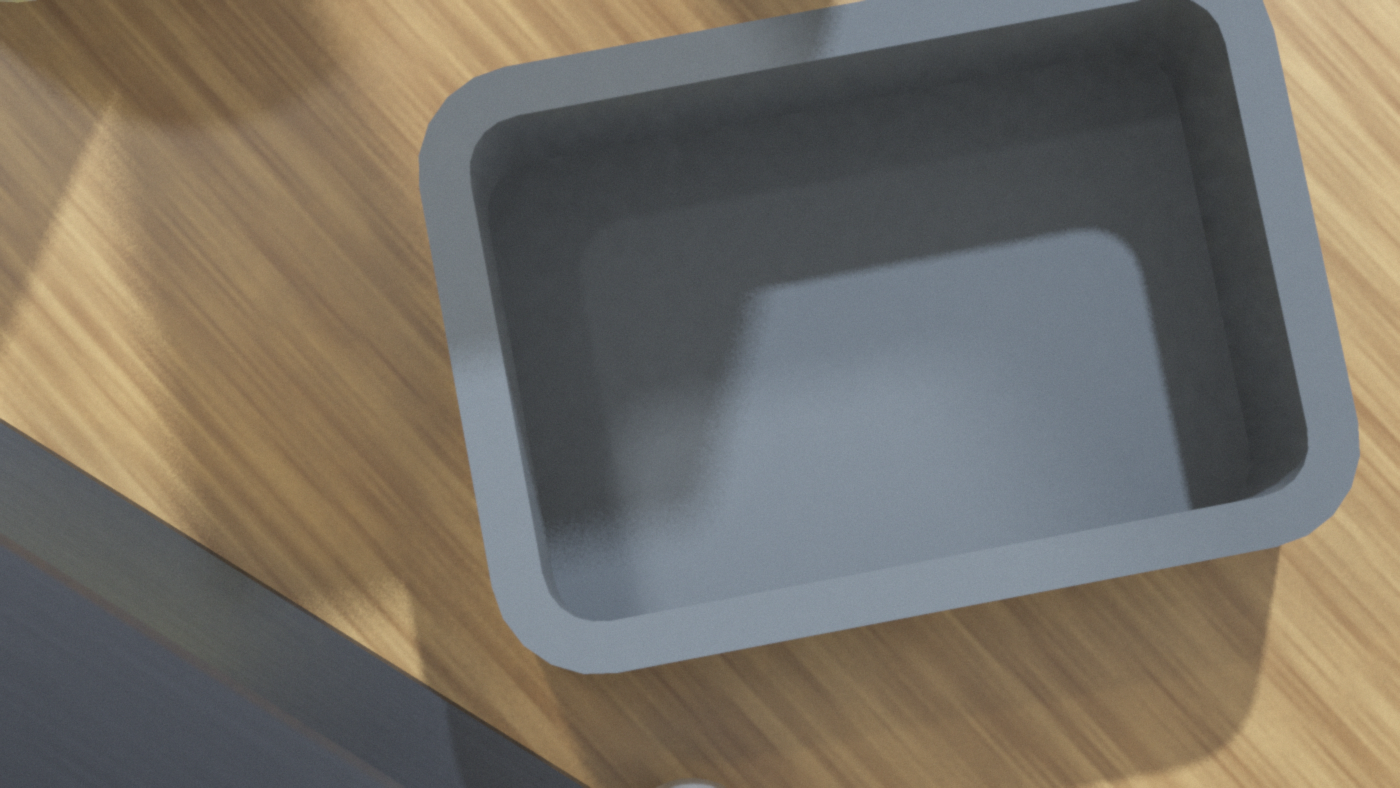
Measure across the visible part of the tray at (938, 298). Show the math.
True size ≈ 12.0 cm
Endpoints: (456, 389), (1316, 227)
Size in pixels = √((1316 - 456)² + (389 - 227)²) = 875 px
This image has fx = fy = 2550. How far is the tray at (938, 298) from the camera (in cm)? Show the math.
Distance = focal length · true size / size in pixels = 2550 · 12.0 / 875 = 35.0 cm
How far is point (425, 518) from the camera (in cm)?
38.2
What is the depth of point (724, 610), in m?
0.344
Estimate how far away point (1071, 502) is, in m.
0.381
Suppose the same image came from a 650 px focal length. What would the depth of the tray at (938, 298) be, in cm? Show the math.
Distance = focal length · true size / size in pixels = 650 · 12.0 / 875 = 8.9 cm
